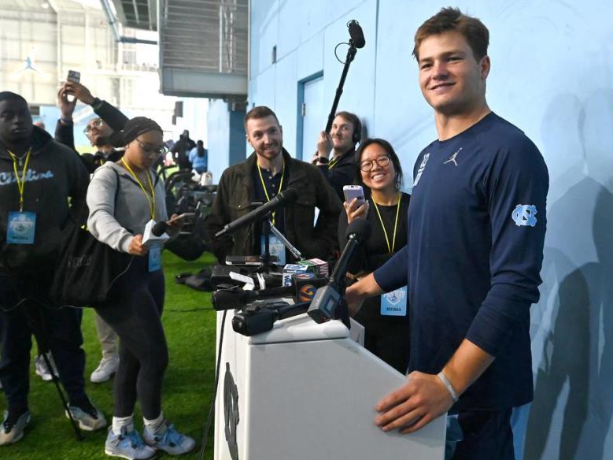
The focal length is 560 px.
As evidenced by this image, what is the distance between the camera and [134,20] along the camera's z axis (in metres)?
17.0

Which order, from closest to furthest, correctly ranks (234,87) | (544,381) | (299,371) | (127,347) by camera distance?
(299,371) → (544,381) → (127,347) → (234,87)

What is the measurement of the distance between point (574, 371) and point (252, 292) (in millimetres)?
1023

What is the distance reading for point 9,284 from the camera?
8.60 feet

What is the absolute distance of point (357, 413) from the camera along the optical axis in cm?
101

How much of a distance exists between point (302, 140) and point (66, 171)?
10.0ft

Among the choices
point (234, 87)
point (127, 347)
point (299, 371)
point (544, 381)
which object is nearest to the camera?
point (299, 371)

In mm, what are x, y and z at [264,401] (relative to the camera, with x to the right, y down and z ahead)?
(-74, 299, 972)

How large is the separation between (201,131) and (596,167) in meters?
18.7

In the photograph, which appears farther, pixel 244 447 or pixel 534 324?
pixel 534 324

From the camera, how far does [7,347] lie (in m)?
2.67

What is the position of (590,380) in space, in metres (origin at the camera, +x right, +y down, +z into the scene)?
(0.78, 0.42, 1.49)

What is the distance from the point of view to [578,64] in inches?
62.0

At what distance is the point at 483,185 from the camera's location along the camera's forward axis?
111 centimetres

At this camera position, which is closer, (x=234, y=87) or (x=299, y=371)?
(x=299, y=371)

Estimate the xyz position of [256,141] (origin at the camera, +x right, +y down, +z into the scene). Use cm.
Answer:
(-22, -40, 253)

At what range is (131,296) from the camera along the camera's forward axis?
2.33m

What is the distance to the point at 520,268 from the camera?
1.01 meters

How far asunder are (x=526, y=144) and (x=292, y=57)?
5170mm

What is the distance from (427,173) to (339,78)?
314cm

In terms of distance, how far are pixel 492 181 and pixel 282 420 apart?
61 cm

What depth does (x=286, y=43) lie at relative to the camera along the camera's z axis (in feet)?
20.3

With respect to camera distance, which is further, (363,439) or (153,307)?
(153,307)
